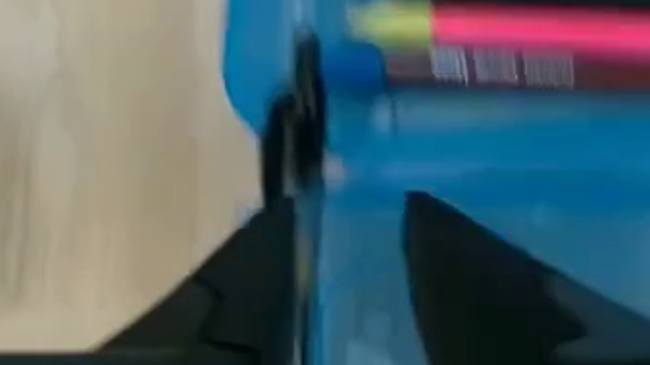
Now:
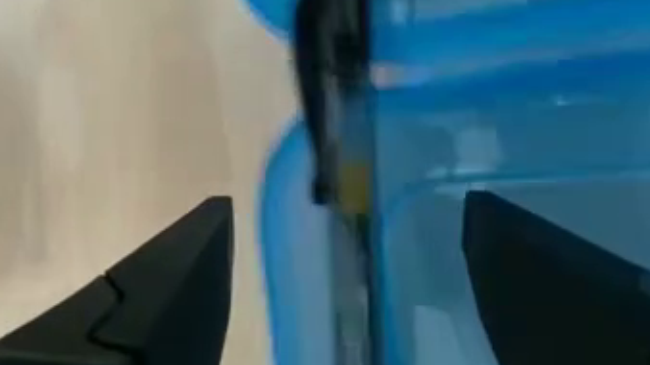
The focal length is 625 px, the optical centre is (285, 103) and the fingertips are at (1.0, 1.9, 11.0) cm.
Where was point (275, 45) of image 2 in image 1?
[249, 139]
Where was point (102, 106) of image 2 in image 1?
[93, 166]
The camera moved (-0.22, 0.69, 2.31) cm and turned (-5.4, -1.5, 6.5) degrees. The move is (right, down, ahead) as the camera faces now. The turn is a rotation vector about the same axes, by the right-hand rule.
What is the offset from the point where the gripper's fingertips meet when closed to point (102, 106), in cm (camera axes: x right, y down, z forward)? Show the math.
Same point in image 1: (93, 166)
Lens distortion: small
Corrected for the turn = (93, 166) rotated by (5.4, 1.5, -6.5) degrees = (117, 127)
Parallax in y = 127 − 106 = 21 px
Pixels from centre = 127 − 103 = 24 px
Depth = (focal length × move down − pixels from centre × move ahead) ÷ parallax = (625 × 0.69 − 24 × 2.31) ÷ 21 = (431.25 − 55.44) ÷ 21 = 375.81 ÷ 21 = 17.9 cm
Right of the camera = (x − centre x) × depth ÷ focal length = (102 − 285) × 17.9 ÷ 625 = -5.2 cm
Down from the camera = (y − centre y) × depth ÷ focal length = (106 − 103) × 17.9 ÷ 625 = 0.1 cm
Offset = (right, down, depth) − fingertips = (-5.2, 0.1, 17.9) − (1.0, 1.9, 11.0) = (-6.2, -1.8, 6.9) cm
Between the fingers? no
